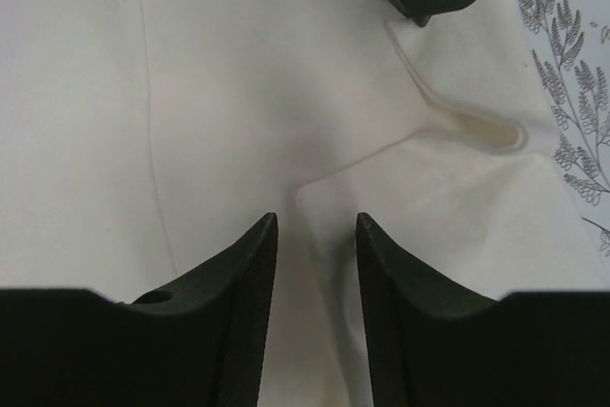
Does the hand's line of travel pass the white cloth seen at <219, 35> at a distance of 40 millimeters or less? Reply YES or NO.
NO

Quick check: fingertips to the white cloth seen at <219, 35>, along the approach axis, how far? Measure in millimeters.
about 67 millimeters

